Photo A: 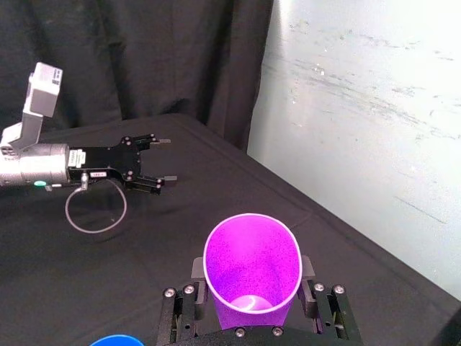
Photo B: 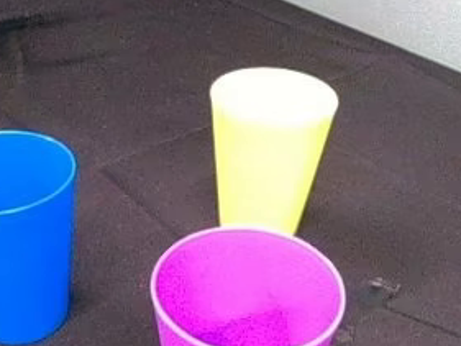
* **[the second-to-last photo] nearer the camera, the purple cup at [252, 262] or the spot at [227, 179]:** The purple cup at [252, 262].
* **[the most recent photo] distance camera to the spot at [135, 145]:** 44.2 cm.
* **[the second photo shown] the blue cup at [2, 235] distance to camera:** 23.9 cm.
